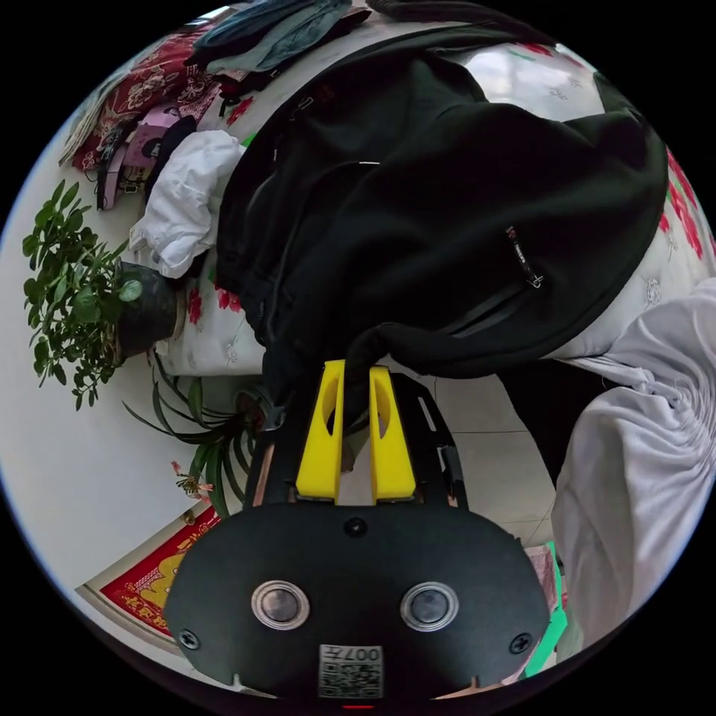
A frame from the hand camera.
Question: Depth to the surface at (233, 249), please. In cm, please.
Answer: 24.3

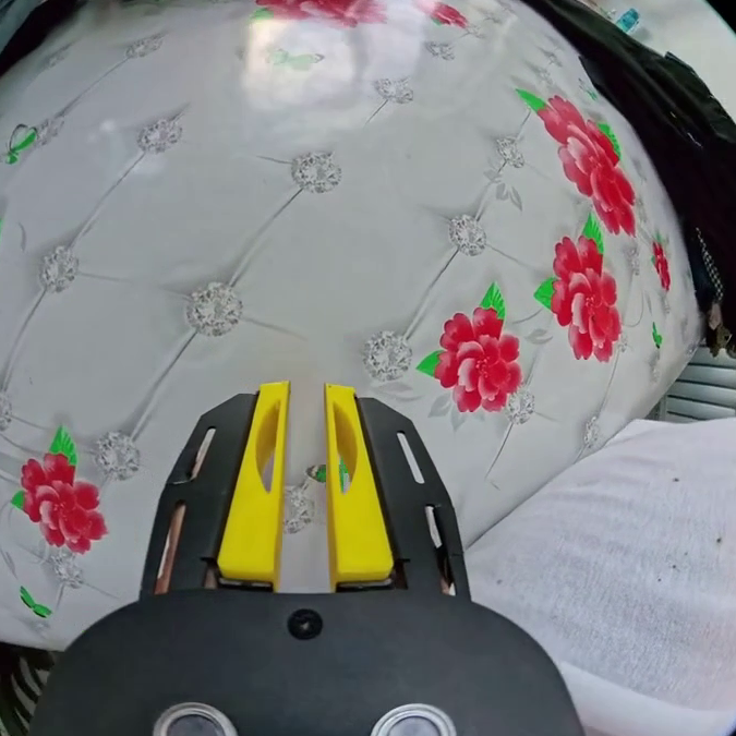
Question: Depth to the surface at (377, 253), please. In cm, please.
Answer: 22.5

